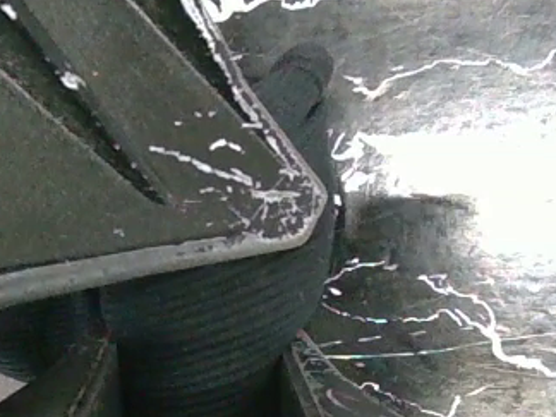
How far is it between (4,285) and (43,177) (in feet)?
0.054

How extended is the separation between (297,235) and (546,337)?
0.220 feet

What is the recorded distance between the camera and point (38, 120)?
0.283 ft

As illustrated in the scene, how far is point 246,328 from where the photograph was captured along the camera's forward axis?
0.402ft

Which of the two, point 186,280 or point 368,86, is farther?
point 368,86

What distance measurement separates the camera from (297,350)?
0.126 m

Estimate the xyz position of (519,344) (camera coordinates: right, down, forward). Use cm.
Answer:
(5.3, 3.0, 15.2)

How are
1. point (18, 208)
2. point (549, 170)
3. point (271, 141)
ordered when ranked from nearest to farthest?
point (18, 208) → point (271, 141) → point (549, 170)

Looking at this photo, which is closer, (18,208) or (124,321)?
(18,208)

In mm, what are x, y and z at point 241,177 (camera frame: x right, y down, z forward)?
(-6, -5, 112)

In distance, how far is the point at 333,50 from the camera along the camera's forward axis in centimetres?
16.2

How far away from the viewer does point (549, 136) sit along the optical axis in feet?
0.501

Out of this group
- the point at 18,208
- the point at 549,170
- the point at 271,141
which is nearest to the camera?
the point at 18,208

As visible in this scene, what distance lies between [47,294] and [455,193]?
101mm

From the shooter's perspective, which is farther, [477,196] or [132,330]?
[477,196]

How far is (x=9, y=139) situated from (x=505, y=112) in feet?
0.365

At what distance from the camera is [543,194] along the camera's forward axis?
152 mm

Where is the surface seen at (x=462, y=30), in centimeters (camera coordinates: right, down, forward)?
(4.1, -4.0, 15.7)

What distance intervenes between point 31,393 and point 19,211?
29 mm

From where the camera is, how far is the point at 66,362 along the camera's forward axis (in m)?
0.110

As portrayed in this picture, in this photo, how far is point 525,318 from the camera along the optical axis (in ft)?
0.498

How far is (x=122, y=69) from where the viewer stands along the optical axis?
96 mm

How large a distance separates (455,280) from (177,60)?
0.085 m
